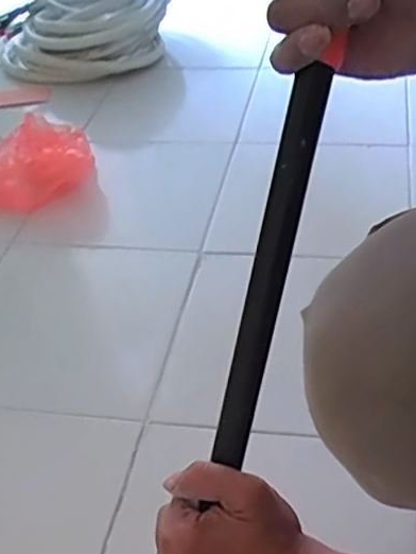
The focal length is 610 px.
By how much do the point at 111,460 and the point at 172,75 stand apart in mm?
936

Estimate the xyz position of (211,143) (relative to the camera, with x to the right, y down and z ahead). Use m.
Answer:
(0.012, -0.299, 1.445)

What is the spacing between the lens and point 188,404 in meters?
0.699

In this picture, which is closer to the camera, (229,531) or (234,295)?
(229,531)

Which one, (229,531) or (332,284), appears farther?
(229,531)

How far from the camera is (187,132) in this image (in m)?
1.410

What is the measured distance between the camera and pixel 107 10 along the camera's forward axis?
126.2 cm

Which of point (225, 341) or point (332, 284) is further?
point (225, 341)

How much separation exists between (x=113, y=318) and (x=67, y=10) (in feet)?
2.346

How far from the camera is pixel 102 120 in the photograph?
49.37 inches

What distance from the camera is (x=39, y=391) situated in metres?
0.777

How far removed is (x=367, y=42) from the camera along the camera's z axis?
1.138ft

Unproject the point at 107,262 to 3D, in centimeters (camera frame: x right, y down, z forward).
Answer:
(-14.6, -1.8, 92.7)

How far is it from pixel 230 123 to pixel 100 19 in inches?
14.66

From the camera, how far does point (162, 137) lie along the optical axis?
1.355 meters

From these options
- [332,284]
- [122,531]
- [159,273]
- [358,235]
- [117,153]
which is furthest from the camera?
[117,153]

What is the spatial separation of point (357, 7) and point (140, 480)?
0.490 m

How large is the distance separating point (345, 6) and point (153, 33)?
3.701 feet

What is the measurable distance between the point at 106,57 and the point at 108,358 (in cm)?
73.9

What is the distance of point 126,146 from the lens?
1291 mm

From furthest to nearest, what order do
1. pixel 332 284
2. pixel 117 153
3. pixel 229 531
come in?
pixel 117 153
pixel 229 531
pixel 332 284

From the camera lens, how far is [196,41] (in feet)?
4.845

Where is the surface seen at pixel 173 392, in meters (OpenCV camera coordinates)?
(-0.040, 0.138, 0.723)
